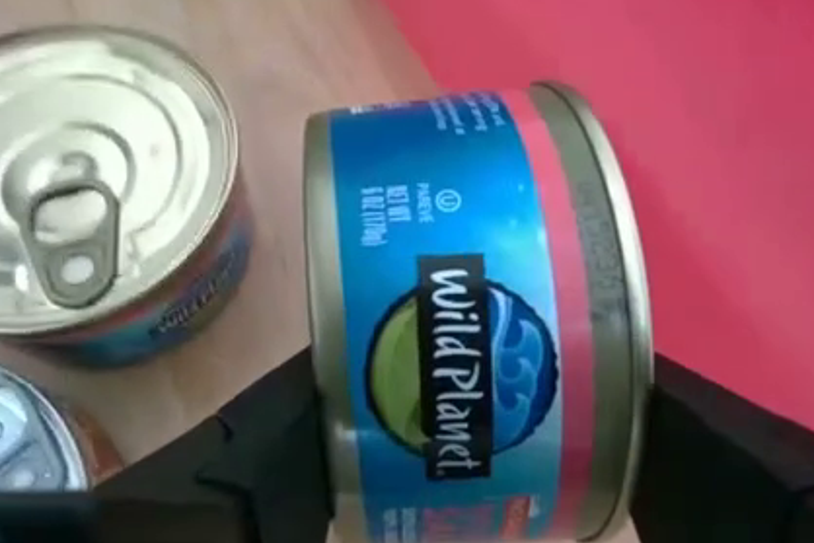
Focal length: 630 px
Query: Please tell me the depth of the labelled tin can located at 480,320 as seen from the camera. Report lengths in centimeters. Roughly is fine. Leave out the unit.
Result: 8
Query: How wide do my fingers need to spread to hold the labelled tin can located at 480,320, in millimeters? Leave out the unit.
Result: 43
